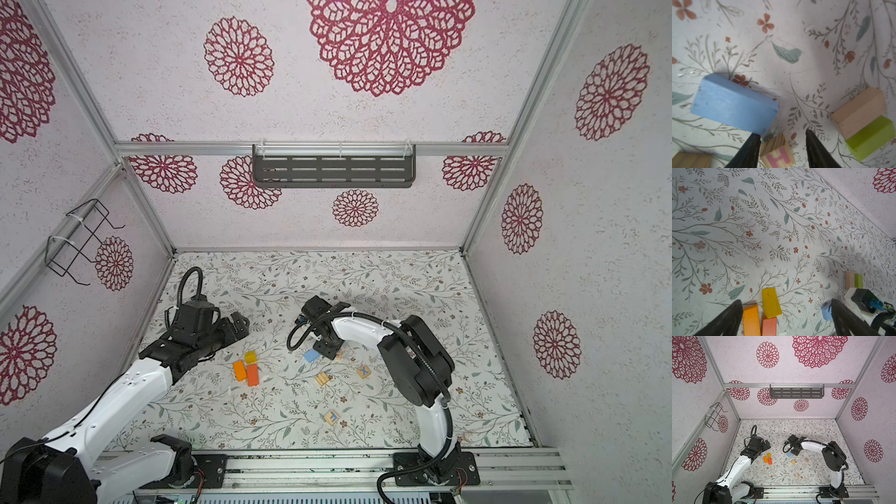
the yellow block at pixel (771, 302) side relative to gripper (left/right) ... left
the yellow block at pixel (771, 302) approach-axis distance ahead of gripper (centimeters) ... 6.7
